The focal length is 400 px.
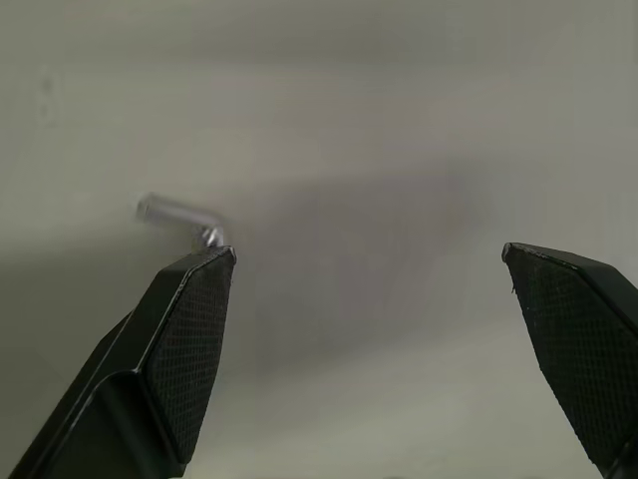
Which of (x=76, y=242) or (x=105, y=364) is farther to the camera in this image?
(x=76, y=242)

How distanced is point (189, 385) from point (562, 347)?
7.2 centimetres

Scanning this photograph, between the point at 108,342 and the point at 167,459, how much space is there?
0.023 meters

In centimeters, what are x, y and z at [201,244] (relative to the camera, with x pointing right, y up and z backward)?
(-3.5, -0.2, -12.2)

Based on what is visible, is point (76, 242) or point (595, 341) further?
point (76, 242)

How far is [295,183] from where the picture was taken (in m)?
0.134

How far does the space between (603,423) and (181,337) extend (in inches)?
2.90

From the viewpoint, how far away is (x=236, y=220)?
12.6 cm

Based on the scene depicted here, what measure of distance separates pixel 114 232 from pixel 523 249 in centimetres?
11.2

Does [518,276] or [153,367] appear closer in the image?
[153,367]

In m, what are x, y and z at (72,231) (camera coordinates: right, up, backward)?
(-0.070, 0.002, -0.112)

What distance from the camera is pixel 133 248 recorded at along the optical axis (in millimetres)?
117

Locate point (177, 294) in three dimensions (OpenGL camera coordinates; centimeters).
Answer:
(-2.4, -1.0, -7.0)

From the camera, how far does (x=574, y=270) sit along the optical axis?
0.074 m

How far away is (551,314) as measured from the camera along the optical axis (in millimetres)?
82

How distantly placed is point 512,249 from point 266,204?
74 millimetres

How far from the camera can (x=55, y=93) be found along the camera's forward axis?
112 millimetres

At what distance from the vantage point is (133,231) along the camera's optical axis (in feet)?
0.384

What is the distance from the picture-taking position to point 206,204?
4.86 inches

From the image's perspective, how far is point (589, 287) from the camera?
69 mm
